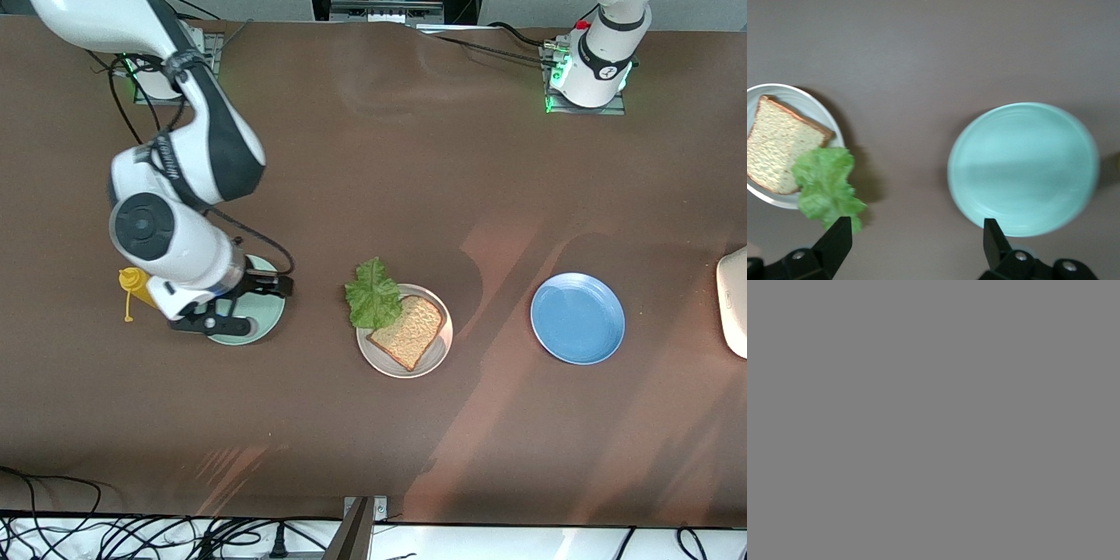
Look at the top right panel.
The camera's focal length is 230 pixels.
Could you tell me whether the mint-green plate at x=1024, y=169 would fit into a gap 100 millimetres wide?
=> nope
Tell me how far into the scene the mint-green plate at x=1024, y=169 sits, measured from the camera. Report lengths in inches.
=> 13.1 inches
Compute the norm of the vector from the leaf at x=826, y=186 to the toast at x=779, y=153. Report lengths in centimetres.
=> 9.7 centimetres
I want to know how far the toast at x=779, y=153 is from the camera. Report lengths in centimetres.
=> 35.2 centimetres
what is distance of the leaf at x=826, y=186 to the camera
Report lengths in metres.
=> 0.338 metres
